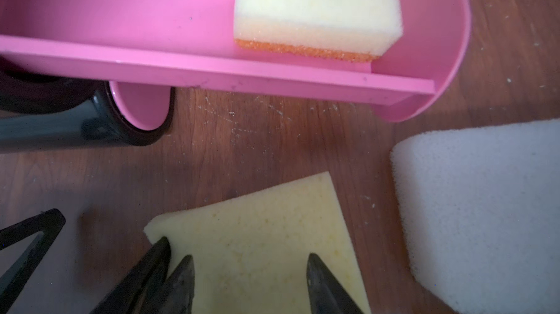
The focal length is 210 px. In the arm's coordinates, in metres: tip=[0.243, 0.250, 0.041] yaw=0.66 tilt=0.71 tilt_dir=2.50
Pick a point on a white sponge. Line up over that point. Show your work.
White sponge: at (479, 217)
Where the gripper would land: (265, 250)
Error right in the picture ≈ 0.098 m
Error up in the picture ≈ 0.023 m
Picture right, in the arm's axes = (cos(yaw), sin(yaw)) = (cos(0.66), sin(0.66)) = (0.790, 0.613)
Picture up, in the arm's axes = (-sin(yaw), cos(yaw)) = (-0.613, 0.790)
Move = error right · picture right + error up · picture up = 0.098 · (0.790, 0.613) + 0.023 · (-0.613, 0.790) = (0.063, 0.078) m
Target = tip + move = (0.243, 0.250) + (0.063, 0.078) = (0.306, 0.328) m
Length of the move = √(0.063² + 0.078²) = 0.100 m
Already lined up (within 0.02 m)? 0.100 ≥ 0.02, so no
